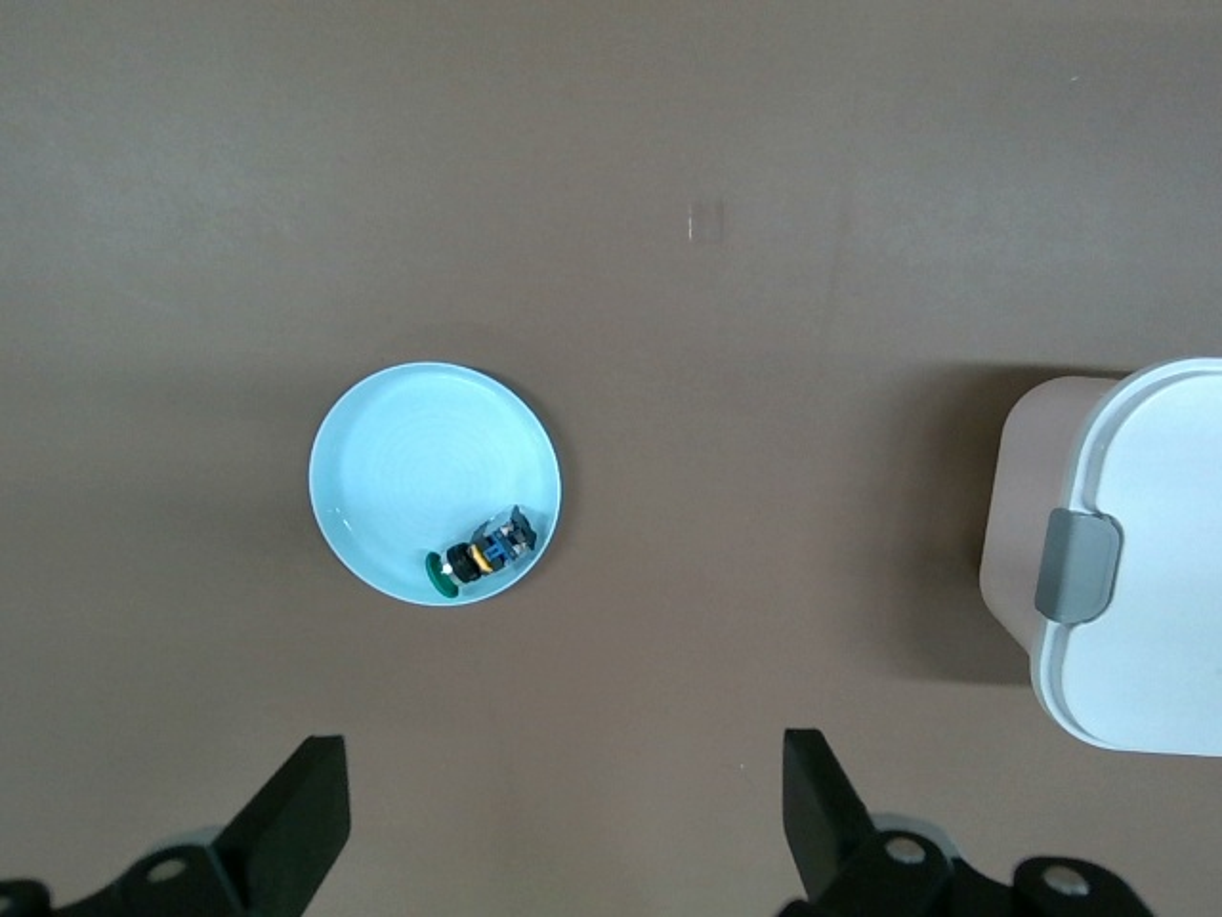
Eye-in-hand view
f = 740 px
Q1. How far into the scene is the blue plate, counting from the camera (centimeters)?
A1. 56.1 centimeters

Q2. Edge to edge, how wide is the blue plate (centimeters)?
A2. 18.5 centimeters

